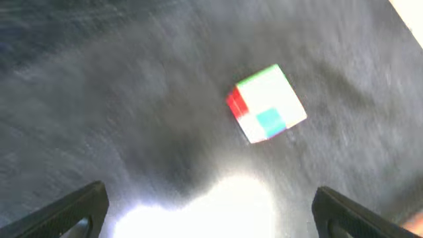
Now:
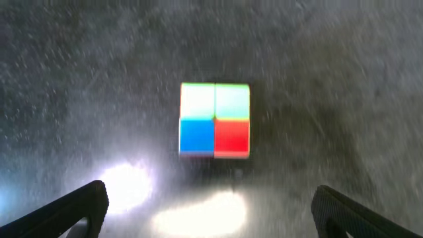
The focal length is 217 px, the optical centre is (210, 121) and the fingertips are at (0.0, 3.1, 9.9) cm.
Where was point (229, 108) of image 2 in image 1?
[277, 90]
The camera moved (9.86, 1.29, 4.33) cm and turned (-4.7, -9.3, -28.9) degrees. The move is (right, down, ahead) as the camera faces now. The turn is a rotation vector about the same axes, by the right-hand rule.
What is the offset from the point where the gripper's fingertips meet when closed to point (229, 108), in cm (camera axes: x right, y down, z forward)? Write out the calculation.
Same point in image 1: (277, 90)
Lens distortion: small
With the camera's turn undone = (277, 90) rotated by (4.7, 9.3, 28.9) degrees = (329, 118)
Parallax in x = 329 - 229 = 100 px
Pixels from centre = 329 - 210 = 119 px
Depth = (focal length × move right - pixels from centre × move ahead) / parallax = (217 × 9.86 - 119 × 4.33) / 100 = (2139.62 - 515.27) / 100 = 1624.35 / 100 = 16.2 cm
Right of the camera = (x - centre x) × depth / focal length = (229 - 210) × 16.2 / 217 = 1.4 cm
Down from the camera = (y - centre y) × depth / focal length = (108 - 121) × 16.2 / 217 = -1.0 cm
From the fingertips = (right, down, depth) - fingertips = (1.4, -1.0, 16.2) - (0.0, 3.1, 9.9) = (1.4, -4.1, 6.3) cm
Between the fingers? no
